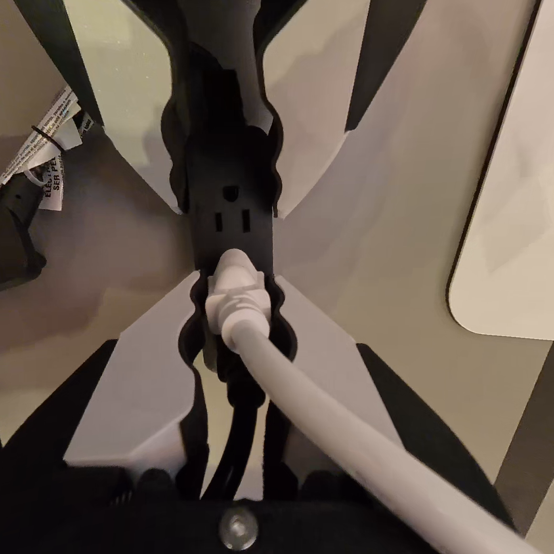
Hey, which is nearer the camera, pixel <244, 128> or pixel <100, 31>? Pixel <100, 31>, by the look of it.
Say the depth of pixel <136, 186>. 16.0 cm or so.
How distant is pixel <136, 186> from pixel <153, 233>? Roughly 2.4 cm.
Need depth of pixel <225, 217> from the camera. Close to 14.8 cm.
